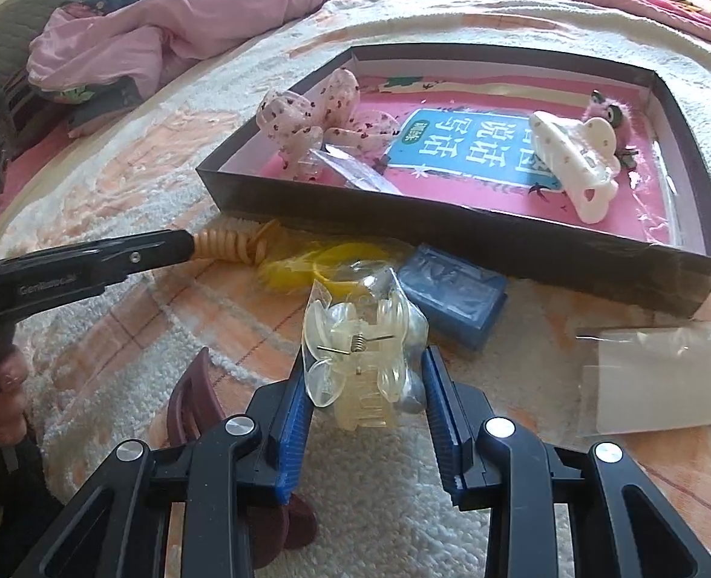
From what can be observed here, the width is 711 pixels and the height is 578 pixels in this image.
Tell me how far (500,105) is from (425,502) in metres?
0.275

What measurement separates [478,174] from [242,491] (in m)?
0.202

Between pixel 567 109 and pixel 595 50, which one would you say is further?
pixel 595 50

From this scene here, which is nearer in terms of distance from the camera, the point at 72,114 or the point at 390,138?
the point at 390,138

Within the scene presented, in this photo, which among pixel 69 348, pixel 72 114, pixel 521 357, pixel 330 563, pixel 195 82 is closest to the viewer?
pixel 330 563

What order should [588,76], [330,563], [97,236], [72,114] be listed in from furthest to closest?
[72,114], [97,236], [588,76], [330,563]

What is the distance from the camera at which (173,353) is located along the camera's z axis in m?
0.175

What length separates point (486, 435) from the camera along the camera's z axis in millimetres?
75

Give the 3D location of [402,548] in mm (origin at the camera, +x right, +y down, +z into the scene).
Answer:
(14, 86, 100)

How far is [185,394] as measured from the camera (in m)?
0.144

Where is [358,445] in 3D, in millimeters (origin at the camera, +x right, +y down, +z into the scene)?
(1, 57, 126)

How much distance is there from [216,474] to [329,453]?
69mm

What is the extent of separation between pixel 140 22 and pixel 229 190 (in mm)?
759

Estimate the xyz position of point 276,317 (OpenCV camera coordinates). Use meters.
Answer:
(-0.038, 0.014, 0.175)

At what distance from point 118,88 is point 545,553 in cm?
91.0

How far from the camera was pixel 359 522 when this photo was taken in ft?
0.357

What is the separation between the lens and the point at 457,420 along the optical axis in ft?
0.266

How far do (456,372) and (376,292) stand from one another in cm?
5.3

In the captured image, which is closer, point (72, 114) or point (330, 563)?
point (330, 563)

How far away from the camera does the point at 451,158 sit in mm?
219

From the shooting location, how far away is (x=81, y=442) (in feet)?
0.517

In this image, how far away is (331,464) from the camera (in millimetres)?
123

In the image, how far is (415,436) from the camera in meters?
0.125
